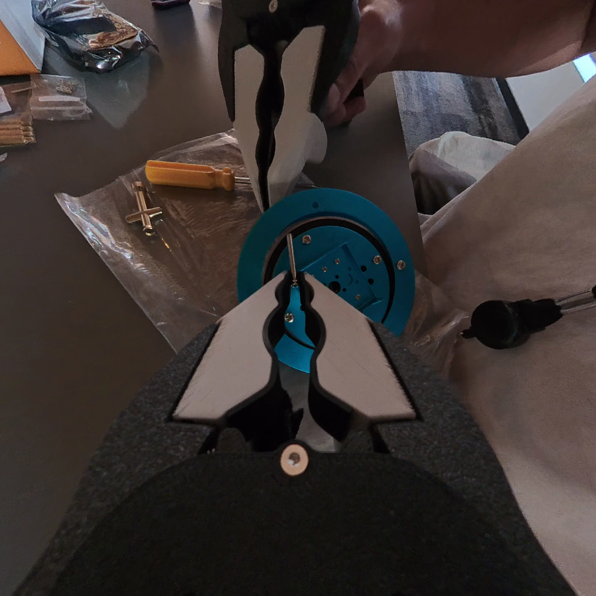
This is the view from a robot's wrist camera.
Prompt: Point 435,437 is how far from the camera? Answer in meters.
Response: 0.060 m

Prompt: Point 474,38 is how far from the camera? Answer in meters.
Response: 0.215 m

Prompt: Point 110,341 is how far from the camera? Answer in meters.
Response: 0.165 m

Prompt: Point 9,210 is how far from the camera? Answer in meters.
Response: 0.189 m

